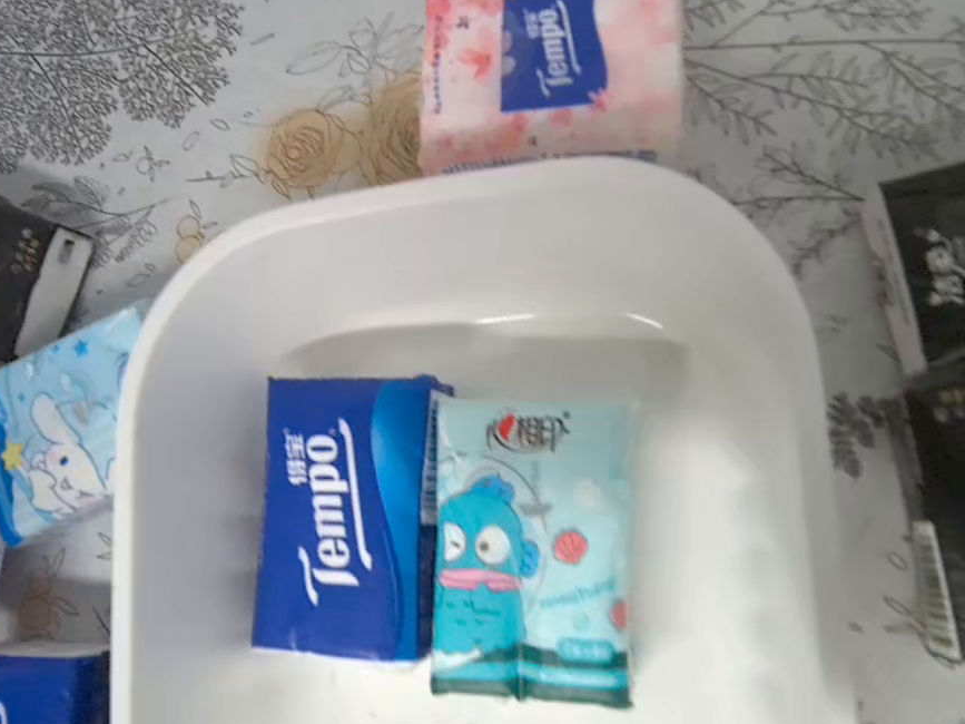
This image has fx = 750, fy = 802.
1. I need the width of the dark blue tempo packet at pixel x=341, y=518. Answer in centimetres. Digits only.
5
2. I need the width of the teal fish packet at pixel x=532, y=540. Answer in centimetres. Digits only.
5
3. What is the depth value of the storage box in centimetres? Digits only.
19
